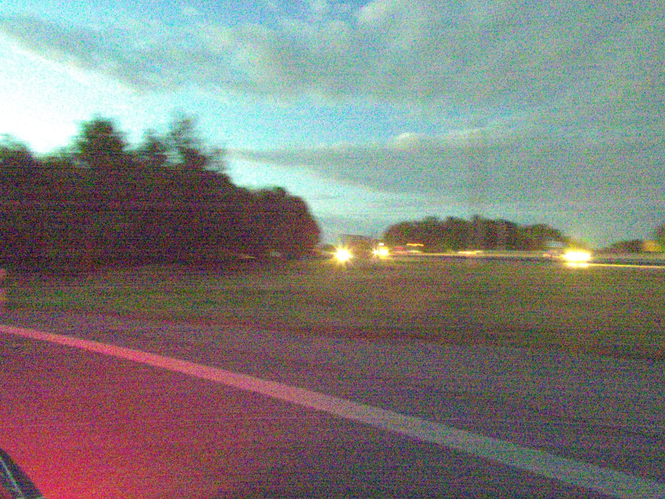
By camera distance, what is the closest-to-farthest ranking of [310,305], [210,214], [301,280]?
1. [310,305]
2. [301,280]
3. [210,214]

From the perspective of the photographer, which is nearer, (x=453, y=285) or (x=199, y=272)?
(x=453, y=285)

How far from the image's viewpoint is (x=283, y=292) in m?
13.9

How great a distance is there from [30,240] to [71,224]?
6.22ft

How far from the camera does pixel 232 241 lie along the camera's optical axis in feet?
78.0

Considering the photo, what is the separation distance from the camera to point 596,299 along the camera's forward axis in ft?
32.5

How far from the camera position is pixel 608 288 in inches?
489

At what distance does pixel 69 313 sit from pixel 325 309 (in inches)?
228

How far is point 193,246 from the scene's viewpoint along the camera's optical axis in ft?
71.6

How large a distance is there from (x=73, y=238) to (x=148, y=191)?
21.2 ft

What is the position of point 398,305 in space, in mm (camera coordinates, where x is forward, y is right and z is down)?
(10131, 1562, 1273)

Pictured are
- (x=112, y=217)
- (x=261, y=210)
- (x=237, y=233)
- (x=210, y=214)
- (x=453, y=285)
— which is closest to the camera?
(x=453, y=285)

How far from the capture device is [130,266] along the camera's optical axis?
19.4m

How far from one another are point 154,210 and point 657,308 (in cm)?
1945

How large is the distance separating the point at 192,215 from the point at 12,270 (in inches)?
300

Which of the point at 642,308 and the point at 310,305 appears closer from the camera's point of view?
the point at 642,308

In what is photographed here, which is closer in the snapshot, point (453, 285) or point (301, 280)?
point (453, 285)

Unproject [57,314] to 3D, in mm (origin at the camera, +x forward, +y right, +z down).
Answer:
(9763, -6160, 1409)

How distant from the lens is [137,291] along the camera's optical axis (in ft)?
51.8

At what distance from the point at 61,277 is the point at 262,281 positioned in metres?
8.20

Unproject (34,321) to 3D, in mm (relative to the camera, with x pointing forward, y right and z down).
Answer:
(8702, -5928, 1402)

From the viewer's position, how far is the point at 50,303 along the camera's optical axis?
12.1 meters

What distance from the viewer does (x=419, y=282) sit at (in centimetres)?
1601
